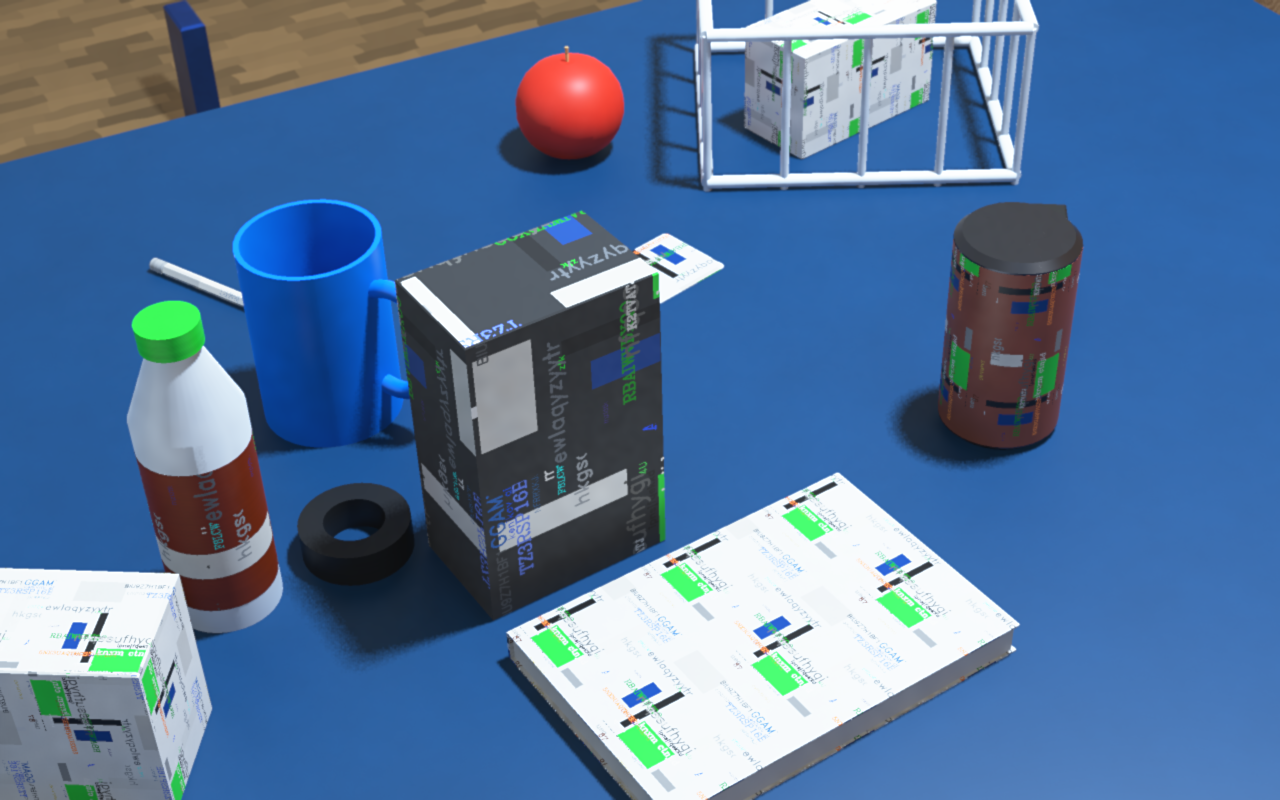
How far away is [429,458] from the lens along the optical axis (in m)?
0.902

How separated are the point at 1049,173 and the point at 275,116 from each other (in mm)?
543

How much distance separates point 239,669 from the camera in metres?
0.889

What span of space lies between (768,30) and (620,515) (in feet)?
1.241

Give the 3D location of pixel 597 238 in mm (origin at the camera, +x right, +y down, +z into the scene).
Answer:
(-20, -77, 874)

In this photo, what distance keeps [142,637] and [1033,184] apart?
0.686 meters

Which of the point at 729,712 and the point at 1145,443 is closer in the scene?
the point at 729,712

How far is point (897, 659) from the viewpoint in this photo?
0.858 m

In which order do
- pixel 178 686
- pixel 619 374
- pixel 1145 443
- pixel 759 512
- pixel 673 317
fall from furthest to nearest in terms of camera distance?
pixel 673 317 → pixel 1145 443 → pixel 759 512 → pixel 619 374 → pixel 178 686

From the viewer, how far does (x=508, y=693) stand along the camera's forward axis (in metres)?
0.872

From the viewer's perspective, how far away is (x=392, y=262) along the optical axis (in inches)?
45.85

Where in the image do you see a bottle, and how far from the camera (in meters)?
(201, 473), 0.847 meters

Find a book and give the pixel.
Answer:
(760, 647)

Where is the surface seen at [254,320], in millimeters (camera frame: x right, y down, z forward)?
(-206, -42, 983)

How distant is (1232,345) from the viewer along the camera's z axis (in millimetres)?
1073

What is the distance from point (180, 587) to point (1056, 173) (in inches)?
26.55

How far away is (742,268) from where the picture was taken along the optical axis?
114.9 centimetres

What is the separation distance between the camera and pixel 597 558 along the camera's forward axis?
36.61 inches

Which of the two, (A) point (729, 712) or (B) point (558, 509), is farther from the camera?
(B) point (558, 509)
